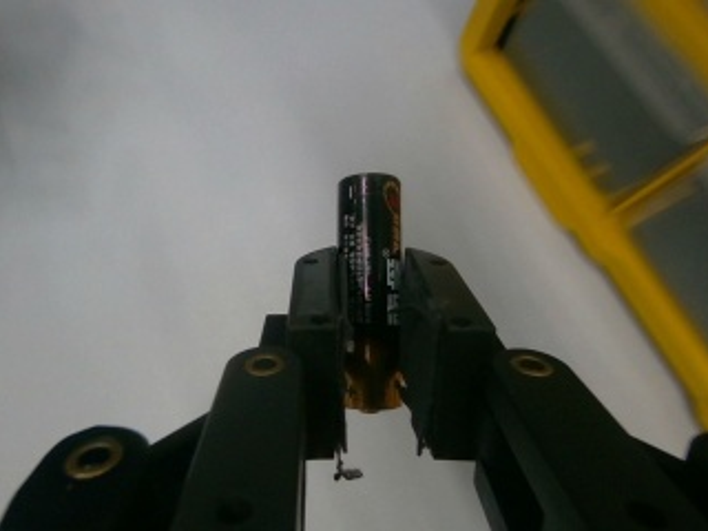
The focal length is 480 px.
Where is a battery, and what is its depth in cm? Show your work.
Position in the image: (370, 191)
Edge pixels: (370, 173), (370, 410)
Size in pixels = 410 - 173 = 237 px
Physical size ~ 4.7 cm
Depth = focal length * physical size / size in pixels = 480 * 4.7 / 237 = 9.5 cm
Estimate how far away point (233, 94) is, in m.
0.298
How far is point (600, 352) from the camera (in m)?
0.258
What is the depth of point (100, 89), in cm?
29.4
